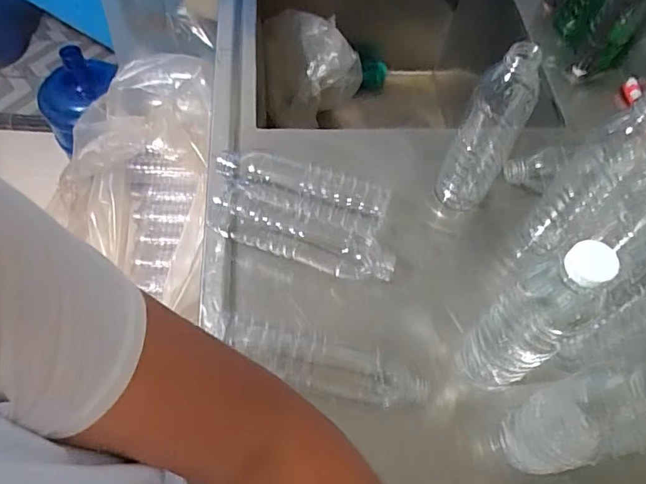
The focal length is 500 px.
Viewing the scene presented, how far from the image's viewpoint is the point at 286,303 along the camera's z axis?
1.882 ft

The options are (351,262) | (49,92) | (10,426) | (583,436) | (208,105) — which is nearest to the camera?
(10,426)

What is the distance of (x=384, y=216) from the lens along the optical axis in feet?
1.950

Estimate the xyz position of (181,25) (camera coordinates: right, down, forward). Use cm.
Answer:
(-41.2, -62.7, 144.0)

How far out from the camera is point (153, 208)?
1.177m

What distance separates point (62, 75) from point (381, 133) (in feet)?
3.718

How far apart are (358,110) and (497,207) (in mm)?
608

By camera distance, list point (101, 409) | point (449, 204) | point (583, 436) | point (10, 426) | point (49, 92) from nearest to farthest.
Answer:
point (10, 426) → point (101, 409) → point (583, 436) → point (449, 204) → point (49, 92)

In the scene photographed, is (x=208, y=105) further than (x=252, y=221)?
Yes

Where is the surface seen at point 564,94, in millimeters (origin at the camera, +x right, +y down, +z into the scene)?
(377, -231, 798)

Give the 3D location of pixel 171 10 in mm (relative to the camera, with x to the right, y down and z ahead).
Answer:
(-425, -651, 1391)

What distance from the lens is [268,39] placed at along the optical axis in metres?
1.052

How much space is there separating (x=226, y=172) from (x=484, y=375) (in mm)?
361

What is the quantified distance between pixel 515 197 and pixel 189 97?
2.593 ft

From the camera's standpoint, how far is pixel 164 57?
110.8cm

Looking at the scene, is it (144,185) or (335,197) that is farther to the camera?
(144,185)

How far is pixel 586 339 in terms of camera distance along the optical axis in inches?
18.96

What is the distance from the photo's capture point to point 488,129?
0.530m

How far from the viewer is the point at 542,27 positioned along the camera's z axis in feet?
2.816

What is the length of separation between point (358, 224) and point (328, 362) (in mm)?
162

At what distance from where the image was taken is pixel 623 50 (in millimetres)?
753

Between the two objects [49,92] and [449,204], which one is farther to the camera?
[49,92]

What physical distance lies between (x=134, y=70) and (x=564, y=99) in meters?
0.883
